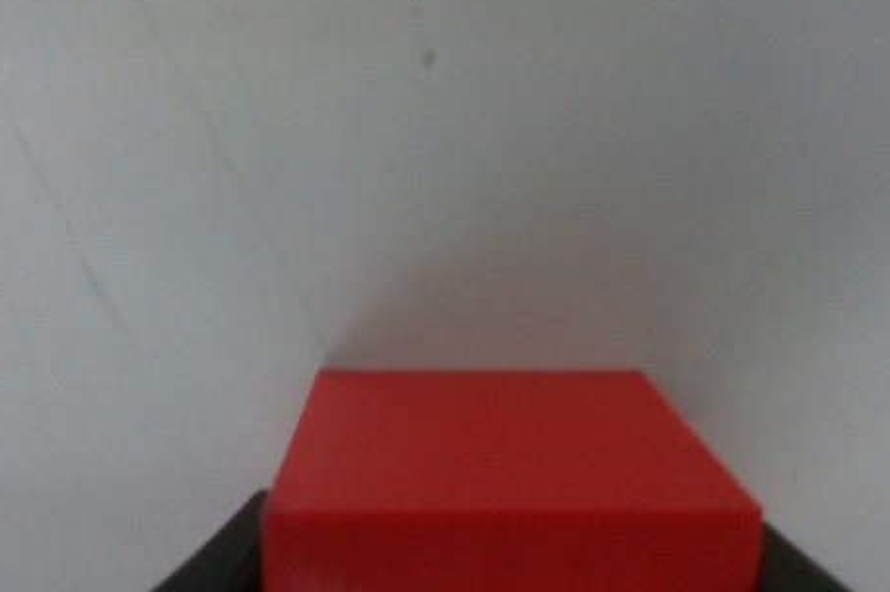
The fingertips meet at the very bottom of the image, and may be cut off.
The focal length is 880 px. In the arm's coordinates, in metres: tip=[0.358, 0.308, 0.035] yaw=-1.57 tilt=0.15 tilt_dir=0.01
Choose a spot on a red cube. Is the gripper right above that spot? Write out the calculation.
Red cube: at (508, 501)
Spot straight below the gripper: (488, 568)
Error right in the picture: about 0.000 m
Error up in the picture: about 0.018 m
Picture right, in the arm's axes = (cos(yaw), sin(yaw)) = (cos(-1.57), sin(-1.57)) = (0.001, -1.000)
Picture up, in the arm's axes = (-sin(yaw), cos(yaw)) = (1.000, 0.001)
Move = error right * picture right + error up * picture up = 0.000 * (0.001, -1.000) + 0.018 * (1.000, 0.001) = (0.018, 0.000) m
Target = tip + move = (0.358, 0.308) + (0.018, 0.000) = (0.376, 0.308) m
Distance to move = sqrt(0.018^2 + 0.000^2) = 0.018 m
Lined up (within 0.02 m)? 0.018 < 0.02, so yes
